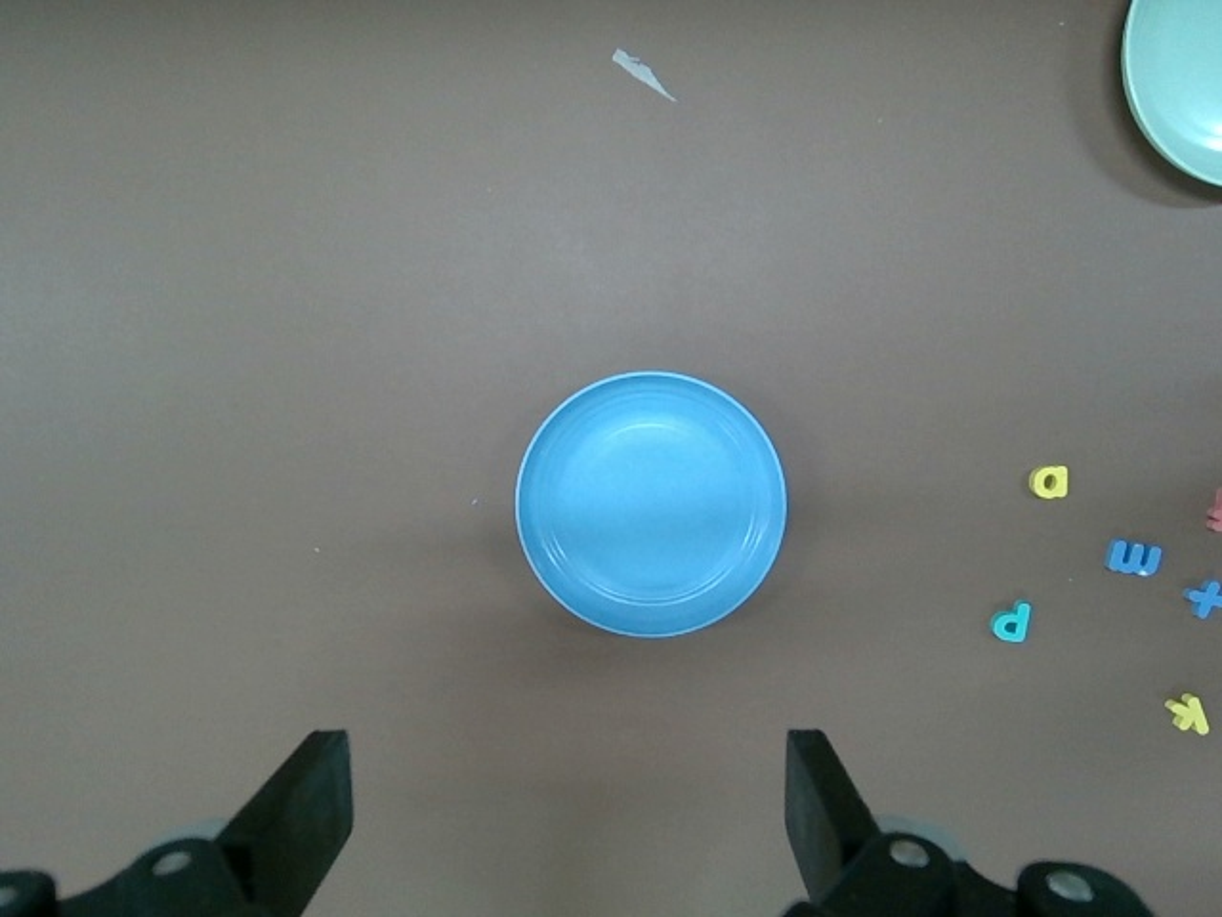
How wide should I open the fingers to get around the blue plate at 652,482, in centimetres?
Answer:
Close to 19.7 centimetres.
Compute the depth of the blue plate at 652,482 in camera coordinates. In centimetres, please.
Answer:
The camera is 55.5 centimetres from the blue plate at 652,482.
